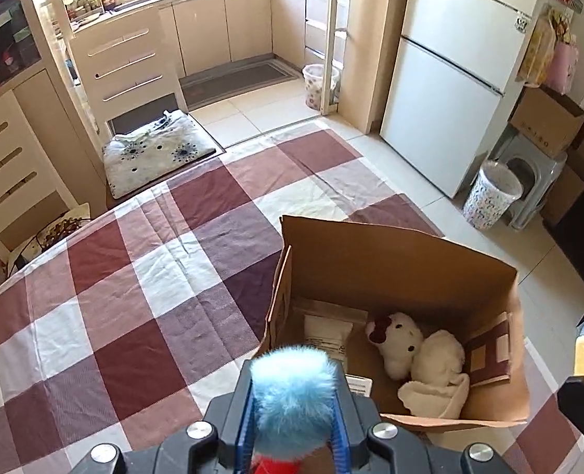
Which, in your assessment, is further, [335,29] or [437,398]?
[335,29]

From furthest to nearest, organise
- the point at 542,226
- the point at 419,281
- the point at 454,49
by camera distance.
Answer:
1. the point at 542,226
2. the point at 454,49
3. the point at 419,281

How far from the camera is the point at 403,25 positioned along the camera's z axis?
1193 mm

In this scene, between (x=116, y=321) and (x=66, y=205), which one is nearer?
(x=116, y=321)

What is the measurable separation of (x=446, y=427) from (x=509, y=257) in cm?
148.3

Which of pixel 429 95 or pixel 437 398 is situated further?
pixel 429 95

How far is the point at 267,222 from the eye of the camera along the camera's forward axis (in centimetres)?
47.4

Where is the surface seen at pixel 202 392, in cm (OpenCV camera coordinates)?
(-10.7, 18.0, 33.0)

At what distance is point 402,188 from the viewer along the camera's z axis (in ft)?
5.057

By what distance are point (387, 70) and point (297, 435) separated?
5.691 feet

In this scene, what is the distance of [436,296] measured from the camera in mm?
315

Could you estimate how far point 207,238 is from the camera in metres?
0.457

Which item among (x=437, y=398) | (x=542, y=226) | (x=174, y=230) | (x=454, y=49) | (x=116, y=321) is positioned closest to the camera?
(x=437, y=398)

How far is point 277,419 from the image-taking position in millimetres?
83

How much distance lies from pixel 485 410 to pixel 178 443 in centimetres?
28.6

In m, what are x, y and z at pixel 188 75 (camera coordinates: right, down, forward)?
(-0.797, -1.306, 2.197)

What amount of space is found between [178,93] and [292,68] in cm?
141.1

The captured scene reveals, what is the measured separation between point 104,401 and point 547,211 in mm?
2107

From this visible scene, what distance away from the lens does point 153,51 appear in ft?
3.266

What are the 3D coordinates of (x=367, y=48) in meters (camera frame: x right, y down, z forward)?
(0.382, -0.989, 1.409)

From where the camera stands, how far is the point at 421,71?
49.59 inches

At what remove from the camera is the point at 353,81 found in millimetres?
1635

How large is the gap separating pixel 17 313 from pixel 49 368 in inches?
5.45
